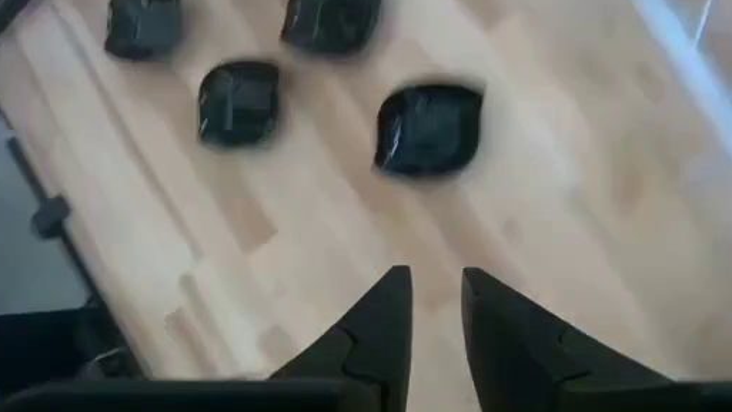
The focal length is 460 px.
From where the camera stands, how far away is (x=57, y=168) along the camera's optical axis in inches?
21.93

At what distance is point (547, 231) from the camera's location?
383 mm

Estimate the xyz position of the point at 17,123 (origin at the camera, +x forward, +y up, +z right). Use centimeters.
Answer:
(57.4, 9.7, -40.8)

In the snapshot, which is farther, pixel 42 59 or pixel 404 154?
pixel 42 59

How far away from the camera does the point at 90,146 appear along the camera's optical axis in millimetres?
539

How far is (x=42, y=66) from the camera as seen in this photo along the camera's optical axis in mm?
558

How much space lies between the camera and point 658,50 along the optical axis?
349 mm

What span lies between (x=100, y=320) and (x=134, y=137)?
20.9 centimetres

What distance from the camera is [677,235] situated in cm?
35.1

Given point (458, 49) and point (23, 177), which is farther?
point (23, 177)

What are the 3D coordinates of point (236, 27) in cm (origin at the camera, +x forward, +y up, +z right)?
(47.1, 17.6, -12.7)

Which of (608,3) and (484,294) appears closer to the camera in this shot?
(484,294)

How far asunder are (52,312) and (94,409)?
2.095 ft

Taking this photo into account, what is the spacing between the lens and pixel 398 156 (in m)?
0.398

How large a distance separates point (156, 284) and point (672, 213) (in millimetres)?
501

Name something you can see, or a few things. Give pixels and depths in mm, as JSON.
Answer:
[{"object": "plate", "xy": [431, 129], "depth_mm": 386}]

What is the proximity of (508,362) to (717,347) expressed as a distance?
14.89 inches

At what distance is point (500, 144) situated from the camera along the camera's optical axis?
15.45 inches
